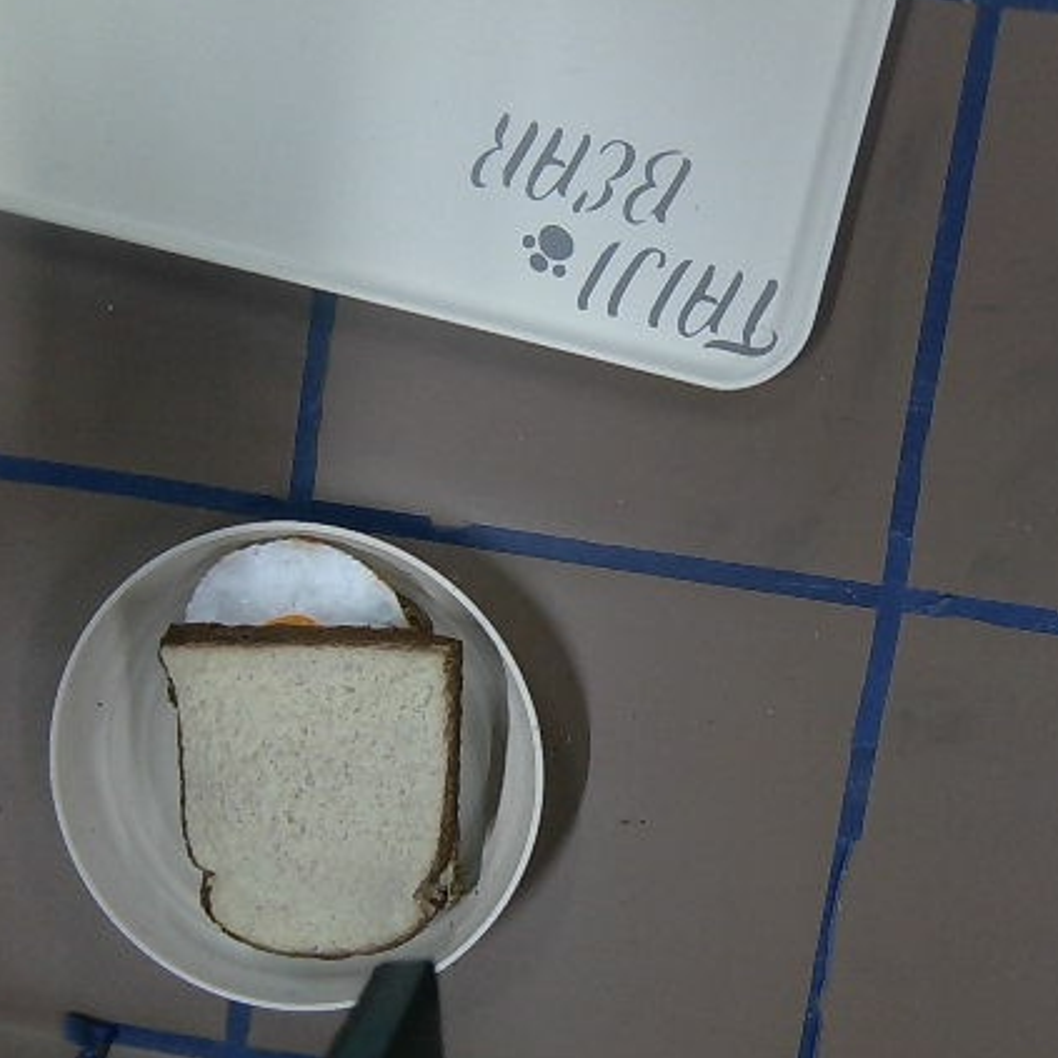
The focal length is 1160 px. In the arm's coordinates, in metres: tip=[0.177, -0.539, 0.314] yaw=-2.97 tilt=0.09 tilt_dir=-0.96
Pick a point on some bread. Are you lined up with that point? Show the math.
Bread: pixel (321, 734)
Going straight down, the gripper lands at: (761, 674)
Gap right in the image ≈ -0.170 m
Gap up in the image ≈ -0.014 m
Image right, in the arm's axes = (cos(yaw), sin(yaw)) = (cos(-2.97), sin(-2.97)) = (-0.985, -0.171)
Image up, in the arm's axes = (-sin(yaw), cos(yaw)) = (0.171, -0.985)
Move = gap right × image right + gap up × image up = -0.170 × (-0.985, -0.171) + (-0.014) × (0.171, -0.985) = (0.165, 0.043) m
Target = tip + move = (0.177, -0.539) + (0.165, 0.043) = (0.342, -0.496) m
Length of the move = √(0.165² + 0.043²) = 0.171 m
Lined up (within 0.02 m)? 0.171 ≥ 0.02, so no
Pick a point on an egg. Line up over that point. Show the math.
Egg: pixel (308, 584)
Going straight down, the gripper lands at: (761, 674)
Gap right in the image ≈ -0.178 m
Gap up in the image ≈ 0.043 m
Image right, in the arm's axes = (cos(yaw), sin(yaw)) = (cos(-2.97), sin(-2.97)) = (-0.985, -0.171)
Image up, in the arm's axes = (-sin(yaw), cos(yaw)) = (0.171, -0.985)
Move = gap right × image right + gap up × image up = -0.178 × (-0.985, -0.171) + 0.043 × (0.171, -0.985) = (0.183, -0.012) m
Target = tip + move = (0.177, -0.539) + (0.183, -0.012) = (0.360, -0.551) m
Length of the move = √(0.183² + (-0.012)²) = 0.183 m
Lined up already (within 0.02 m)? 0.183 ≥ 0.02, so no
